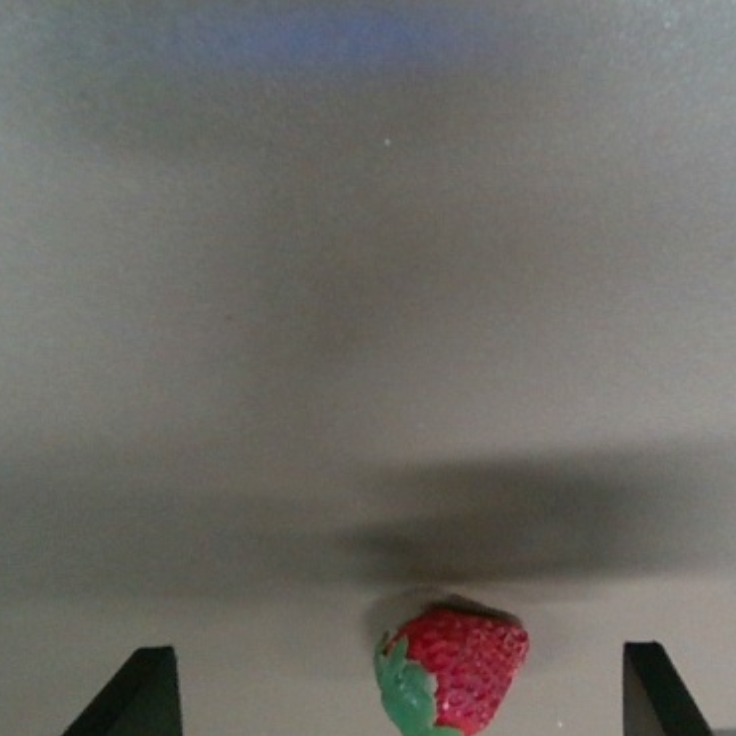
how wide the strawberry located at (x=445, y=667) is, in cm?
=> 3.8 centimeters
